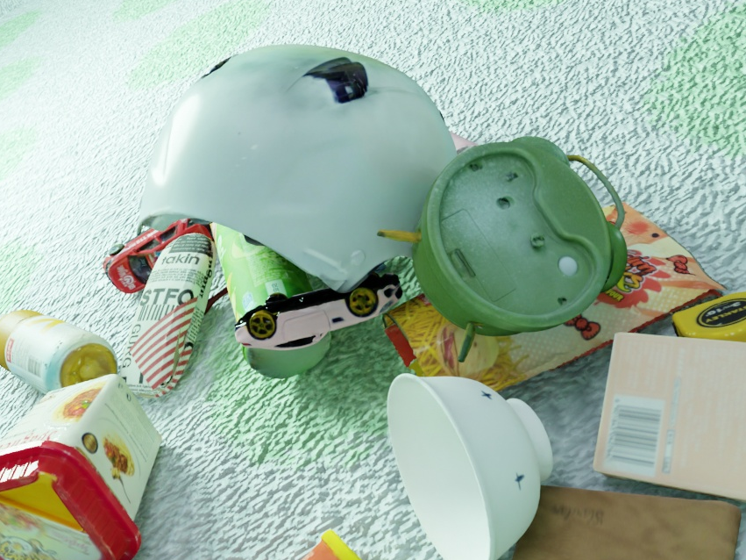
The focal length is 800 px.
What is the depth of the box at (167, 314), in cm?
73.0
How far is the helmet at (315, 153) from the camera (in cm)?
59.1
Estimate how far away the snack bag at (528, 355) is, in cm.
55.8
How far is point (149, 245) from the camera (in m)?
0.811
